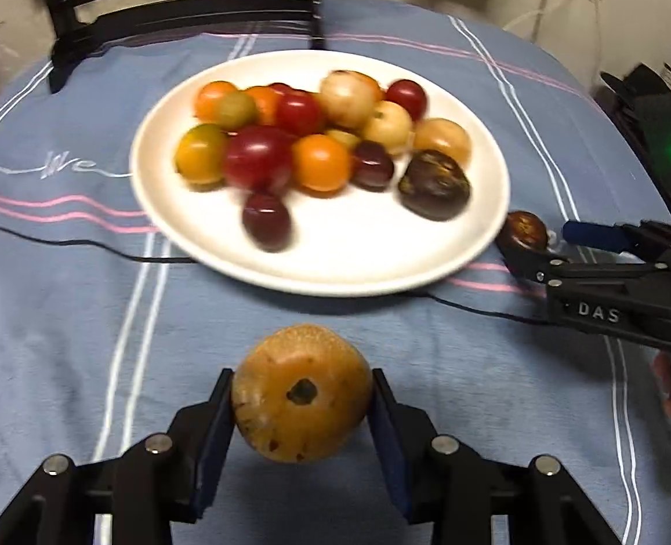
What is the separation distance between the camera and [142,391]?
0.504 feet

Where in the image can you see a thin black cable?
(54, 242)

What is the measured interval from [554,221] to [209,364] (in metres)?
0.27

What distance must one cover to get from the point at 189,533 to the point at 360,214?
199 mm

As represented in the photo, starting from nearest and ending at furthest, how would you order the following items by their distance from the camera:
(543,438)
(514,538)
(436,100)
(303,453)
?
(514,538)
(303,453)
(543,438)
(436,100)

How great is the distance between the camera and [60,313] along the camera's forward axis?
0.16 m

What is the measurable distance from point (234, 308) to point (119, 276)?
75 millimetres

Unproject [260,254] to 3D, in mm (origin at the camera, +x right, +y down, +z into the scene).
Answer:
(-41, -10, 191)

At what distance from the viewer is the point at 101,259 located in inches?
7.26

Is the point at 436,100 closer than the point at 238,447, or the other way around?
the point at 238,447

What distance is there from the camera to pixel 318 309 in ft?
0.62

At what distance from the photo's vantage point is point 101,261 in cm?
18.4

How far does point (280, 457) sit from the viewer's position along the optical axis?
0.317ft

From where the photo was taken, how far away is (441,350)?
18.2 cm

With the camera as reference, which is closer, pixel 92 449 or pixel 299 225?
pixel 92 449

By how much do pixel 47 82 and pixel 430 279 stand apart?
20.12 inches

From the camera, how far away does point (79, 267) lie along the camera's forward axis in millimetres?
181

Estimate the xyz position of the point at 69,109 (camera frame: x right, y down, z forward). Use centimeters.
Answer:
(-27.3, -17.7, 26.9)
